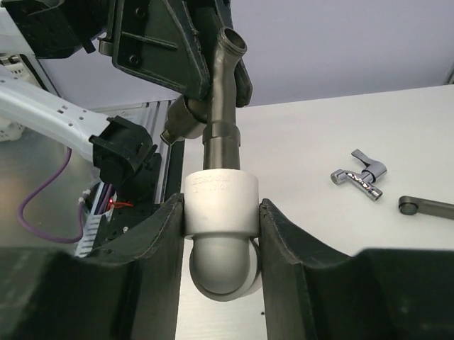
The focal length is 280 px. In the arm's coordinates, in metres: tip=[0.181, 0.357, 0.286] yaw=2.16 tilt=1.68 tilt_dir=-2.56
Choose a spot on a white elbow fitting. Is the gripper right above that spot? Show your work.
White elbow fitting: pixel (221, 196)
Spot straight below the gripper: (222, 203)
Offset right in the image ~ 0.002 m
Offset up in the image ~ -0.012 m, ignoring height (the point only appears above the landing spot because of the viewpoint)
Image right, in the arm's axes = (cos(yaw), sin(yaw)) = (cos(2.16), sin(2.16)) = (-0.556, 0.831)
Image up, in the arm's axes = (-sin(yaw), cos(yaw)) = (-0.831, -0.556)
Move = offset right * image right + offset up * image up = 0.002 * (-0.556, 0.831) + (-0.012) * (-0.831, -0.556) = (0.009, 0.008) m
Target = tip + move = (0.181, 0.357) + (0.009, 0.008) = (0.190, 0.365) m
Distance to move = sqrt(0.009**2 + 0.008**2) = 0.012 m
Lined up (within 0.02 m)? 0.012 < 0.02, so yes
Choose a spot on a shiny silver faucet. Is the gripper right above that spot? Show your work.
Shiny silver faucet: pixel (363, 180)
Spot straight below the gripper: (222, 203)
Offset right in the image ~ 0.213 m
Offset up in the image ~ 0.228 m
Image right, in the arm's axes = (cos(yaw), sin(yaw)) = (cos(2.16), sin(2.16)) = (-0.556, 0.831)
Image up, in the arm's axes = (-sin(yaw), cos(yaw)) = (-0.831, -0.556)
Move = offset right * image right + offset up * image up = 0.213 * (-0.556, 0.831) + 0.228 * (-0.831, -0.556) = (-0.308, 0.050) m
Target = tip + move = (0.181, 0.357) + (-0.308, 0.050) = (-0.127, 0.407) m
Distance to move = sqrt((-0.308)**2 + 0.050**2) = 0.312 m
Lined up (within 0.02 m)? 0.312 >= 0.02, so no
